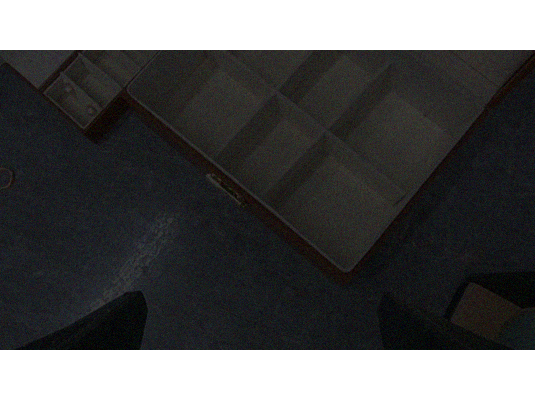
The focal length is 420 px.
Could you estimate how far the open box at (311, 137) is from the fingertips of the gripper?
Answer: 24.8 cm
